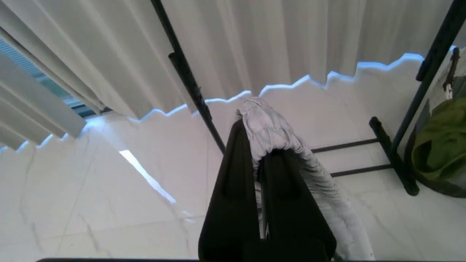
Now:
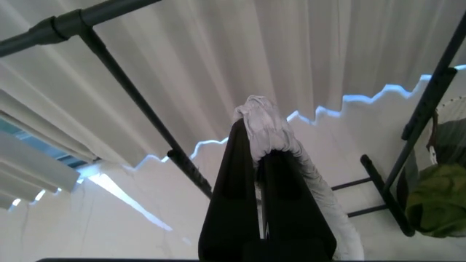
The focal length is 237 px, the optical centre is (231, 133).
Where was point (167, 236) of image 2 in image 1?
[165, 183]
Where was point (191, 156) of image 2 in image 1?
[194, 114]
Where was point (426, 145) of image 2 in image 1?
[442, 85]
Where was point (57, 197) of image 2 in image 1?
[62, 143]
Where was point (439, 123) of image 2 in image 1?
[459, 75]
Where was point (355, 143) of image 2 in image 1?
[365, 107]
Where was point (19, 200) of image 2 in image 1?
[27, 142]
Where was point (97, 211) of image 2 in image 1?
[99, 157]
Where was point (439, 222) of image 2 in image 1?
[448, 155]
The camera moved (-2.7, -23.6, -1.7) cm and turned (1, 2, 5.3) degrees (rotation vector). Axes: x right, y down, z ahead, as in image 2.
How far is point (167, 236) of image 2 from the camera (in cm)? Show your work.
Match in image 1: (165, 183)
Lens distortion: small
Without the rotation = (165, 183) rotated by (-1, -2, -5.3) degrees = (161, 194)
Disparity in y = 194 - 236 = -42 px
Pixels from centre = 194 - 133 = 61 px
Depth = (focal length × move down - pixels from centre × move ahead) / disparity = (237 × (-23.6) - 61 × (-1.7)) / (-42) = (-5593.2 - (-103.7)) / (-42) = -5489.5 / (-42) = 130.7 cm
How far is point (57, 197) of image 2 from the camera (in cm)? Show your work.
Match in image 1: (62, 143)
Lens distortion: small
Without the rotation = (62, 143) rotated by (-1, -2, -5.3) degrees = (51, 164)
Disparity in y = 164 - 197 = -33 px
Pixels from centre = 164 - 133 = 31 px
Depth = (focal length × move down - pixels from centre × move ahead) / disparity = (237 × (-23.6) - 31 × (-1.7)) / (-33) = (-5593.2 - (-52.7)) / (-33) = -5540.5 / (-33) = 167.9 cm
